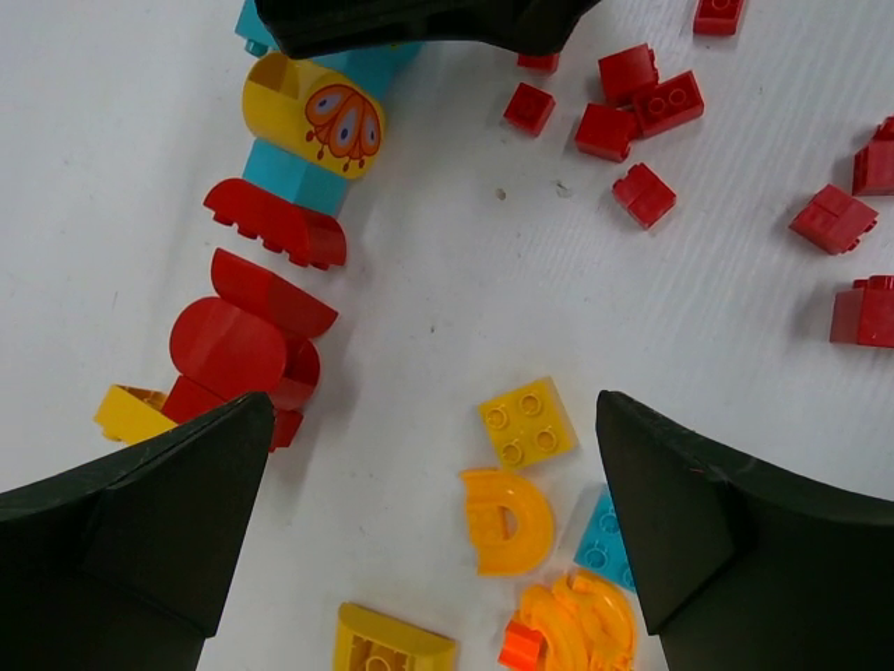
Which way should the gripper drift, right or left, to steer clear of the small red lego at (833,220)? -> Left
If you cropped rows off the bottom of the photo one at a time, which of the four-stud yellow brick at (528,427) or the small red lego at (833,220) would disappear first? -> The four-stud yellow brick
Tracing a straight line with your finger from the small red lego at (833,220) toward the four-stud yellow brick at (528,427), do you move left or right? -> Left
